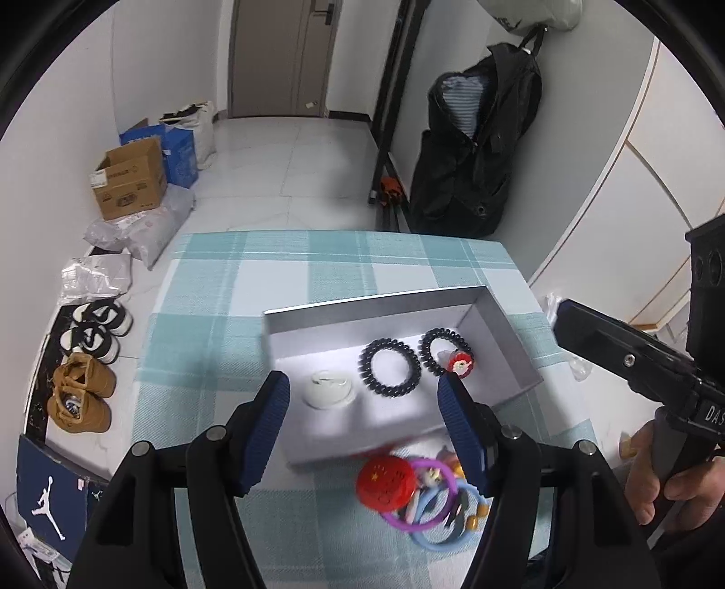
Operator: Any idea how far the spot at x=200, y=191 is from the grey tray at x=512, y=345, in cm?
Robot: The 3D distance between the spot at x=200, y=191 and the grey tray at x=512, y=345 comes to 135.9 cm.
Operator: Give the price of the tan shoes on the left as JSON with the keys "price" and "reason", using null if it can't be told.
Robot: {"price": null, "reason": "The price can't be told from the photo."}
Operator: What depth does the camera see the white round badge at x=329, y=388 at, in cm?
Robot: By my estimate, the white round badge at x=329, y=388 is 20.9 cm from the camera.
Operator: distance from camera to the red charm at x=459, y=364, in cm?
Robot: The camera's distance to the red charm at x=459, y=364 comes out to 21.9 cm.
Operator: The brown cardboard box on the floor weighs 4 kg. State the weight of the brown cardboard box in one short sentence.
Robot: The brown cardboard box weighs 4 kg.
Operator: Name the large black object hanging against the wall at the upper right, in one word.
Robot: Backpack
Operator: Can you tell me whether the grey tray at x=512, y=345 or the spot at x=361, y=187 is closer to the camera?
Robot: In the comparison between the grey tray at x=512, y=345 and the spot at x=361, y=187, the closer to the camera is the grey tray at x=512, y=345.
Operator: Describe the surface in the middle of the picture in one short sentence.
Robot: It is a table covered with a teal and white checked cloth.
